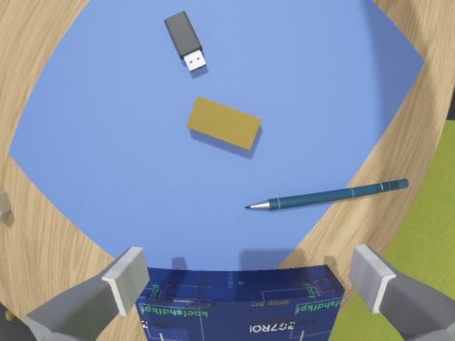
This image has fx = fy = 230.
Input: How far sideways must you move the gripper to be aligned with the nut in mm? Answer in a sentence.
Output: It comes to 245 mm left.
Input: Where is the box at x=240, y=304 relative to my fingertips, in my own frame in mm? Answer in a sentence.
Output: You'd move 5 mm left, 44 mm down and 23 mm forward.
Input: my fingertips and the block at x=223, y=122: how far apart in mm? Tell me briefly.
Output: Estimated at 88 mm.
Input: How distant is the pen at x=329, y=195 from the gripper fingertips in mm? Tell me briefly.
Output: Something like 86 mm.
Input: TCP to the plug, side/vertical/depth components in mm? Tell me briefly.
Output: Estimate: 42 mm left, 130 mm up and 44 mm forward.
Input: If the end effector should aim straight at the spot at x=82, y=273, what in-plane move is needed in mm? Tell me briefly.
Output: About 157 mm left and 57 mm down.
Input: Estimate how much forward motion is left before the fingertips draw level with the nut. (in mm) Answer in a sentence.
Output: The nut is 26 mm ahead.
